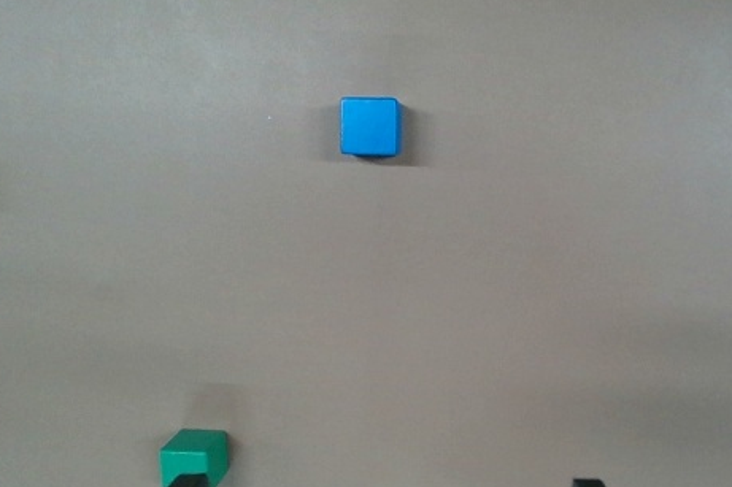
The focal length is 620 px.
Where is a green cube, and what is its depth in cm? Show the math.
Position in the image: (196, 451)
Opposite edges: (161, 460), (227, 460)
Size in pixels = 227 − 161 = 66 px
Actual size ≈ 6.5 cm
Distance from the camera = focal length × actual size ÷ size in pixels = 620 × 6.5 ÷ 66 = 61.1 cm
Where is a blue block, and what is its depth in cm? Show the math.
Position in the image: (372, 118)
Opposite edges: (371, 97), (371, 156)
Size in pixels = 156 − 97 = 59 px
Actual size ≈ 5.0 cm
Distance from the camera = focal length × actual size ÷ size in pixels = 620 × 5.0 ÷ 59 = 52.5 cm
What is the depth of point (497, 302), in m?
0.614
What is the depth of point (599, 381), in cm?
62.5
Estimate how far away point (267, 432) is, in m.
0.651
